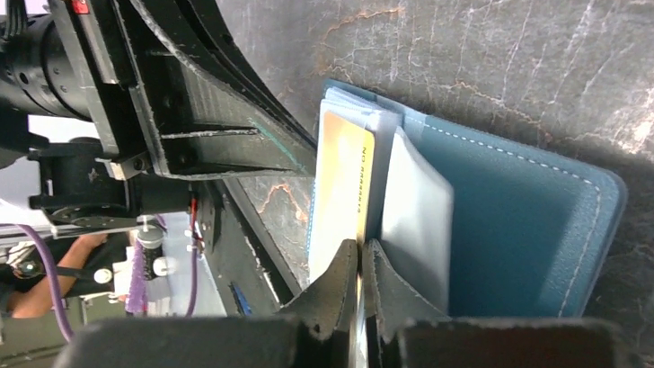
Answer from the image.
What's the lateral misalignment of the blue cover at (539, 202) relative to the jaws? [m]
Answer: 0.049 to the right
